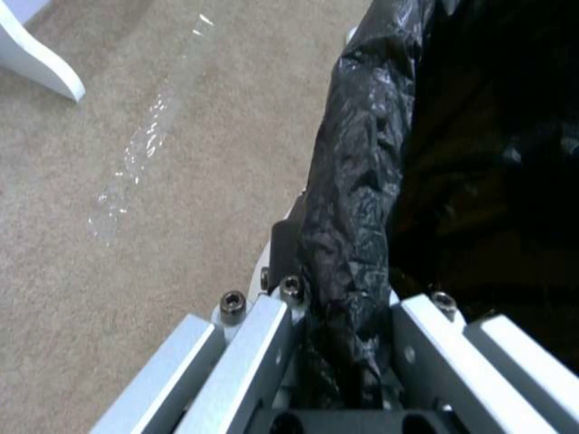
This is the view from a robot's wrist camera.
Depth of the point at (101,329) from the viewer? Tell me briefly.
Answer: Along the camera's viewing axis, the point at (101,329) is 38.5 cm out.
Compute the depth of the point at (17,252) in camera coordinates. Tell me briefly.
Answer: Measured from the camera, the point at (17,252) is 39.5 cm away.
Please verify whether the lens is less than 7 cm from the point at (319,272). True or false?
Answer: False
